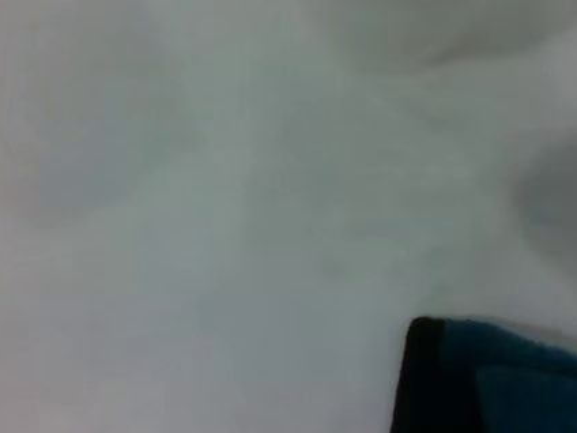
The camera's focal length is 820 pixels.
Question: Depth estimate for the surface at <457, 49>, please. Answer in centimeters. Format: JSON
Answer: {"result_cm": 22.0}

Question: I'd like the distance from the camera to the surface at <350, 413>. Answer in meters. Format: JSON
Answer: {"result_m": 0.213}

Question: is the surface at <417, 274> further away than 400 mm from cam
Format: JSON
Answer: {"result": false}

